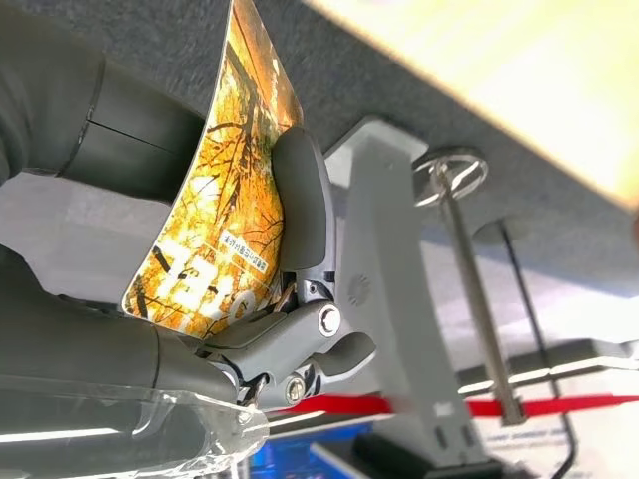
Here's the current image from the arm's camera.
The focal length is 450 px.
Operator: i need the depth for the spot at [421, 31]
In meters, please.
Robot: about 0.256m
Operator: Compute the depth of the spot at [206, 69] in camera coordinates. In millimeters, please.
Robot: about 1185mm
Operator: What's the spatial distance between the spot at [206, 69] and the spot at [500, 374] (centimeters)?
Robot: about 139.9cm
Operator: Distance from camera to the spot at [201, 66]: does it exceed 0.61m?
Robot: yes
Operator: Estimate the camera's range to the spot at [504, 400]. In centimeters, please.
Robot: about 159.0cm
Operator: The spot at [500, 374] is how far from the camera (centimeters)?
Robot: about 162.0cm
